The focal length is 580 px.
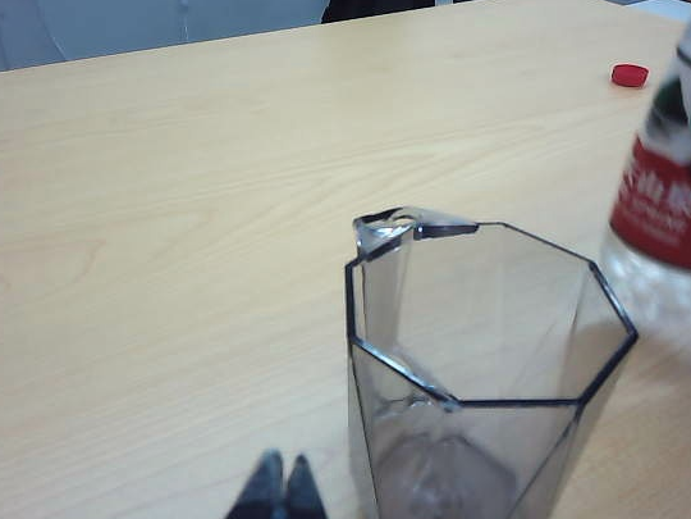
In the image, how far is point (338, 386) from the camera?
27.3 centimetres

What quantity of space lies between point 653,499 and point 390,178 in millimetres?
266

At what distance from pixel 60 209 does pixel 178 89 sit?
0.23m

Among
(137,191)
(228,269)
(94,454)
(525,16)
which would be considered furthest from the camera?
(525,16)

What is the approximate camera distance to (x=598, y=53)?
0.66m

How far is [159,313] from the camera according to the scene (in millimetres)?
313

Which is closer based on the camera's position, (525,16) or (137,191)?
(137,191)

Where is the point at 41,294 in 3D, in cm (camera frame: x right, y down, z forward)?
(-16.9, 1.9, 32.5)

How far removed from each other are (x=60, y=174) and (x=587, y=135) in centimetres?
42.1

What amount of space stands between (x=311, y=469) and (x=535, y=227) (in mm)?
222

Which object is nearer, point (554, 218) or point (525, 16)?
point (554, 218)

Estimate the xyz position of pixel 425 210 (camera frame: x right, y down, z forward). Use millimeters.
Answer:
(55, -33, 395)

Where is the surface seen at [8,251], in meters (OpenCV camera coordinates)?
(-0.206, -0.005, 0.356)

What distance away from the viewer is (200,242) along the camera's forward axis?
0.36 m

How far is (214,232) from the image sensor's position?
0.37m

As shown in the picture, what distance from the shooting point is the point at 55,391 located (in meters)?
0.27

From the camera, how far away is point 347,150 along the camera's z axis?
466 mm

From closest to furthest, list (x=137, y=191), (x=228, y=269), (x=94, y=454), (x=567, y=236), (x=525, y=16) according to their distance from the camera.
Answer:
1. (x=94, y=454)
2. (x=228, y=269)
3. (x=567, y=236)
4. (x=137, y=191)
5. (x=525, y=16)

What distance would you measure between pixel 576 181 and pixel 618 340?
28.7 centimetres

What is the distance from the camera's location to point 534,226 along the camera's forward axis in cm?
38.0

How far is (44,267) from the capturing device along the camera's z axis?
34.5 centimetres

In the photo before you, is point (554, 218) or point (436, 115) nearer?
point (554, 218)

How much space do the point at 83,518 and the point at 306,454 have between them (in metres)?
0.09
